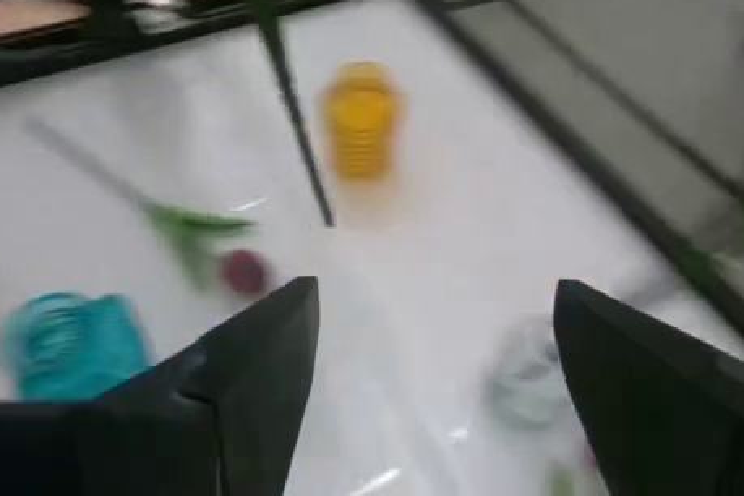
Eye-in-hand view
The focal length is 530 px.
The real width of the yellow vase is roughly 6.8 centimeters.
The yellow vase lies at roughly 45.0 centimeters from the camera.
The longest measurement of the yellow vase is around 11.3 centimeters.
